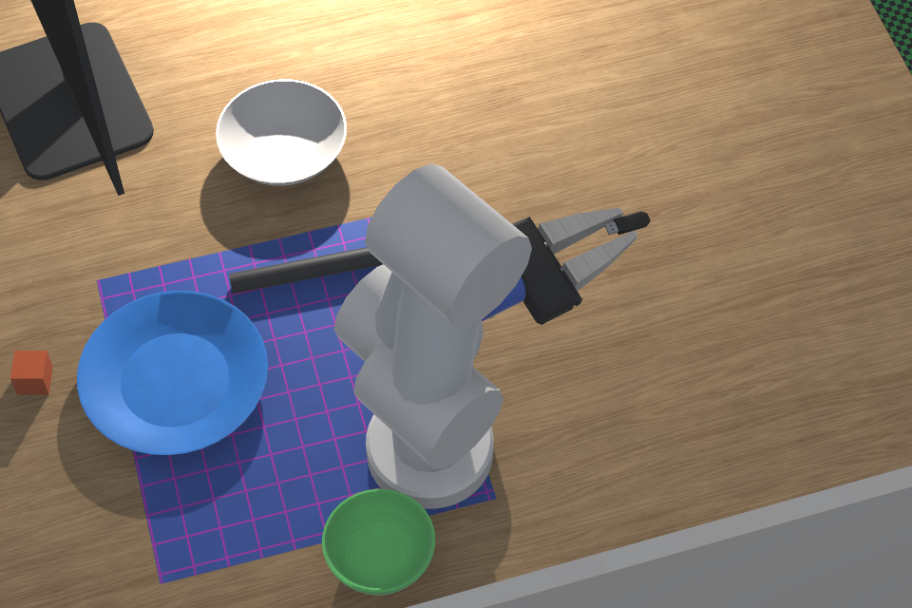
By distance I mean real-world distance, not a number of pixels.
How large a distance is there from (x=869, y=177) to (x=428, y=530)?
744 millimetres

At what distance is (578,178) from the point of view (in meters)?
2.30

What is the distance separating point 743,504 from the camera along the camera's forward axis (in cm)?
205.8

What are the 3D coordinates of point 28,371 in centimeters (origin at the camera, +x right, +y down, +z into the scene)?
(-49.2, 7.8, 210.9)

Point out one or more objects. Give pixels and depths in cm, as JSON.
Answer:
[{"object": "block", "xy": [31, 372], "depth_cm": 210.8}]

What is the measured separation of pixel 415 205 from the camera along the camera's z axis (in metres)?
1.74

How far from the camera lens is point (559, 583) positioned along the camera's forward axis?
163.7 centimetres

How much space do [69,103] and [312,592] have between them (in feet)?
2.47

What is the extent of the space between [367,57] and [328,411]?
531 millimetres

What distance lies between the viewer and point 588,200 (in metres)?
2.28

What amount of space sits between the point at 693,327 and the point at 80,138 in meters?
0.81

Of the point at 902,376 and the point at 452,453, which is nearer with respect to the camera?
the point at 452,453

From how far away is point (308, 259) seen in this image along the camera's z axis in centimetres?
220.6

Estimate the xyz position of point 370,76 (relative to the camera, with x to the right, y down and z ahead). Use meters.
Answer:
(-0.112, -0.296, 2.389)

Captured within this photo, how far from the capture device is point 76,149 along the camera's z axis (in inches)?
91.10

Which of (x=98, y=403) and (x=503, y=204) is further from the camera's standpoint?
(x=503, y=204)

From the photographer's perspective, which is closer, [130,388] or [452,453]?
[452,453]

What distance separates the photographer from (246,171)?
2284mm
